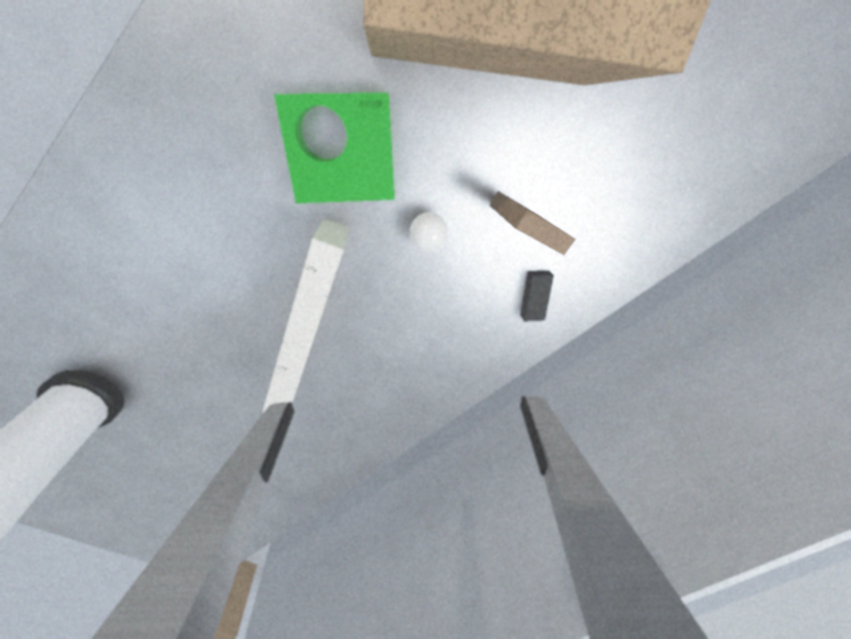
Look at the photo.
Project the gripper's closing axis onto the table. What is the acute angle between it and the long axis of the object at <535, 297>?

89 degrees

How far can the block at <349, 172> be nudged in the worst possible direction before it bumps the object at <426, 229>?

3.1cm

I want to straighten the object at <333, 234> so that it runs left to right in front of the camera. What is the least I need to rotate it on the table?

66 degrees

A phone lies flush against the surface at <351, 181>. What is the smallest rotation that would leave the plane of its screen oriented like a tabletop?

0 degrees

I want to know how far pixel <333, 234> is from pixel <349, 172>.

6.2cm

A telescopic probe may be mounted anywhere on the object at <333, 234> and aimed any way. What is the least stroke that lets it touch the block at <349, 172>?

2.2cm

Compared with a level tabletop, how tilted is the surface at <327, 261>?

0 degrees

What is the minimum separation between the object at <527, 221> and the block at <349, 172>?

10.8cm

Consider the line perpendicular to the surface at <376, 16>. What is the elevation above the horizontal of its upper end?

90 degrees

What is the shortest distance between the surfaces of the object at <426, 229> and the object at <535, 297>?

12.0cm

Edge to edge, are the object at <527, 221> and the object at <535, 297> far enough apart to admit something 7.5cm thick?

No

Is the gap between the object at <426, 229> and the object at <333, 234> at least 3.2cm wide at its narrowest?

Yes

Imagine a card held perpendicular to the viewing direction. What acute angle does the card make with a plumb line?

59 degrees

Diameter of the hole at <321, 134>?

4.7cm

